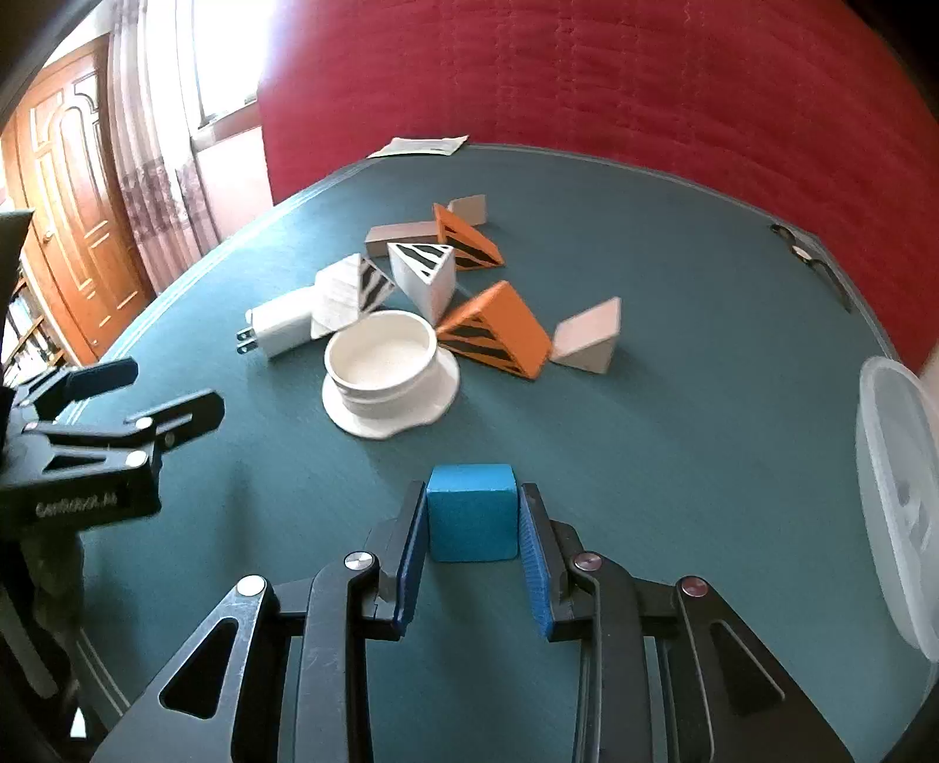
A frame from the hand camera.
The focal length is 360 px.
gripper opening for the white cup at [376, 358]	0.05m
the white cup at [376, 358] distance from lens	0.16m
the blue block at [470, 499] depth from viewpoint	0.11m
